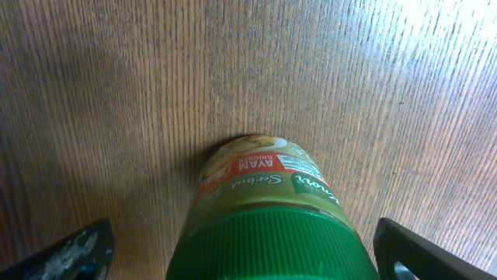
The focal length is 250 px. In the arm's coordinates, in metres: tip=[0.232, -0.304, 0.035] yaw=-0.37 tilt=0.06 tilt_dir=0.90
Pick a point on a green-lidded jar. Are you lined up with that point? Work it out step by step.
Green-lidded jar: at (264, 175)
Where the gripper would land: (245, 172)
Gap right in the picture: about 0.005 m
Gap up in the picture: about 0.025 m
Picture right, in the arm's axes = (cos(yaw), sin(yaw)) = (cos(-0.37), sin(-0.37)) = (0.932, -0.362)
Picture up, in the arm's axes = (-sin(yaw), cos(yaw)) = (0.362, 0.932)
Move = gap right * picture right + gap up * picture up = 0.005 * (0.932, -0.362) + 0.025 * (0.362, 0.932) = (0.014, 0.021) m
Target = tip + move = (0.232, -0.304) + (0.014, 0.021) = (0.246, -0.283) m
Distance to move = sqrt(0.014^2 + 0.021^2) = 0.025 m
Lined up (within 0.02 m)? 0.025 >= 0.02, so no
